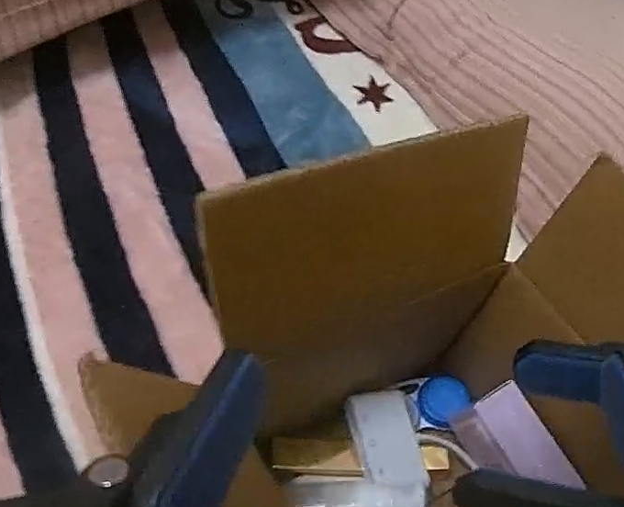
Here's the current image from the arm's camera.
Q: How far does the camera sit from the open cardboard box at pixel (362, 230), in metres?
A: 0.184 m
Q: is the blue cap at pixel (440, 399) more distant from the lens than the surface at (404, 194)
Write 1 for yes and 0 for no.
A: 1
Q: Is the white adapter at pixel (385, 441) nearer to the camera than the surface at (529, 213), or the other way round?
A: the white adapter at pixel (385, 441)
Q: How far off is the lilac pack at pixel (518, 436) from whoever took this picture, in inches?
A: 9.6 in
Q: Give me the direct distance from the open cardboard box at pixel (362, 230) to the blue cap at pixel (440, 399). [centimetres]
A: 14.6 cm
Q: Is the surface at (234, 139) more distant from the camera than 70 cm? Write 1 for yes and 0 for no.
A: 0
